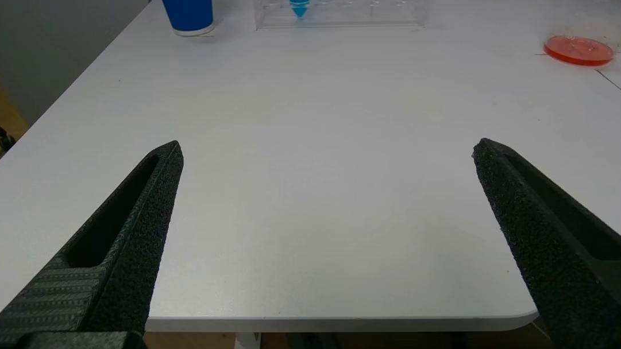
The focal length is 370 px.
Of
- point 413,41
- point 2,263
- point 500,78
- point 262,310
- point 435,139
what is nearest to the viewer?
point 262,310

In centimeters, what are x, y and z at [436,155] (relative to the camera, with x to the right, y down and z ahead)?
(10.6, -1.6, 31.3)

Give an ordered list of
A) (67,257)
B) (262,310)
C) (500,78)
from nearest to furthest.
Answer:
(67,257), (262,310), (500,78)

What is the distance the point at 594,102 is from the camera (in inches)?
14.29

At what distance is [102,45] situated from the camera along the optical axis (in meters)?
0.795

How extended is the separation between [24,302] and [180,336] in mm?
214

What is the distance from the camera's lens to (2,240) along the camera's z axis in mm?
259

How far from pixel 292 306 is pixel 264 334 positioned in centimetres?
3.8

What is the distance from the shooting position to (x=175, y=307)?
0.220 metres

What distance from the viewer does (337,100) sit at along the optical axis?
1.243 feet

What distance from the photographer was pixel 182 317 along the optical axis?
21.6cm

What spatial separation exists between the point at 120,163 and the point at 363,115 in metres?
0.224

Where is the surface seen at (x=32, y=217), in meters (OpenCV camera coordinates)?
(-0.209, 0.032, 0.273)

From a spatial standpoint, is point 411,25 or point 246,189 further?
point 411,25

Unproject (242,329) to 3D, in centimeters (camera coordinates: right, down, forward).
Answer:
(-4.0, 9.1, 21.9)

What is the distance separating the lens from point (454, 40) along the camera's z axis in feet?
1.564

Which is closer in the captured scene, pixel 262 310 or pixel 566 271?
pixel 566 271

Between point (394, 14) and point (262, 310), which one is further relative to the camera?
point (394, 14)

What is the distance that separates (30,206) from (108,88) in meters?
0.177

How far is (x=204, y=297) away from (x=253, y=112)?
19.5cm

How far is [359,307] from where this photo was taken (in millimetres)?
218

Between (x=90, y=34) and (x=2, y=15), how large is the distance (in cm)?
18.1

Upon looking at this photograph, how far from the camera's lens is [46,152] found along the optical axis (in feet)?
1.074
